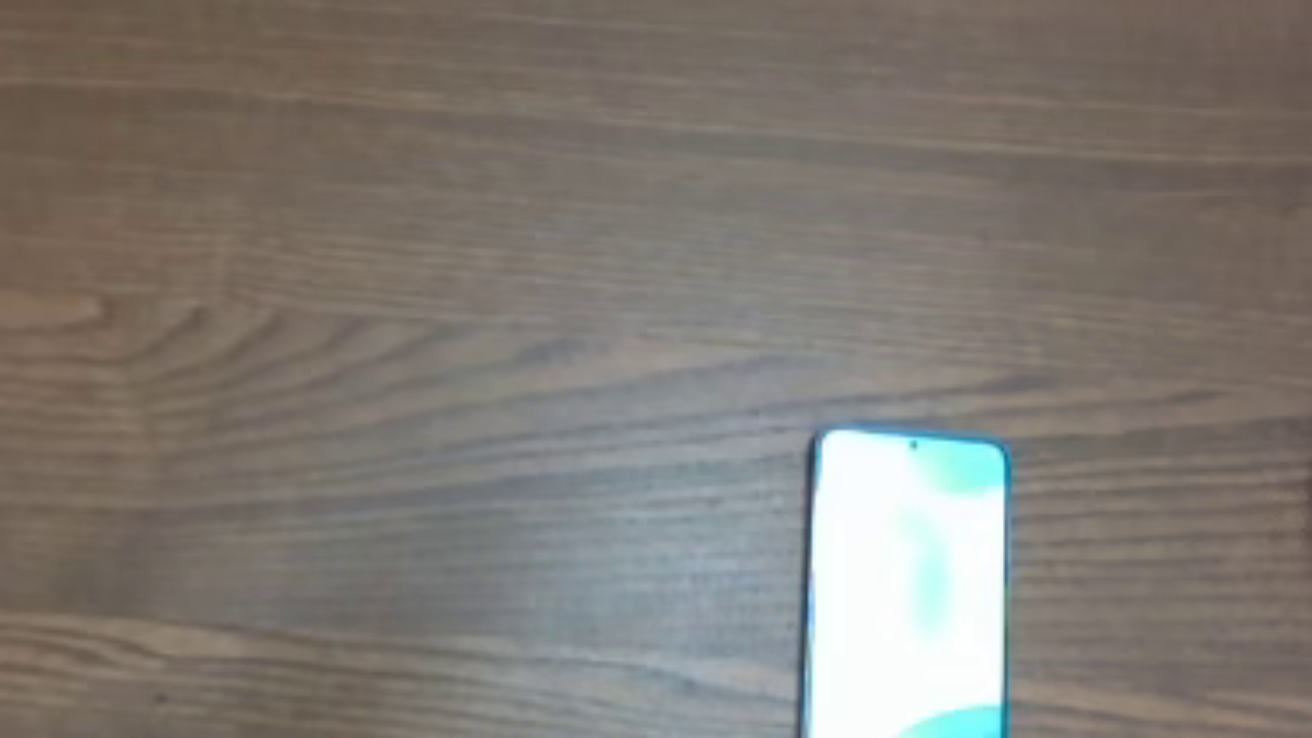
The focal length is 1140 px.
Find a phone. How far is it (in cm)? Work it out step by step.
Location: (904, 680)
Edge pixels: (805, 641), (1004, 648)
Size in the image = √((1004 - 805)² + (648 - 641)²) = 199 px
Real size ≈ 7.4 cm
Distance from the camera = focal length · real size / size in the image = 1140 · 7.4 / 199 = 42.4 cm
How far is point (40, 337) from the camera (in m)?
0.435
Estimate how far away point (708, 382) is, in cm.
44.4
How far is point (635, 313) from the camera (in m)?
0.447
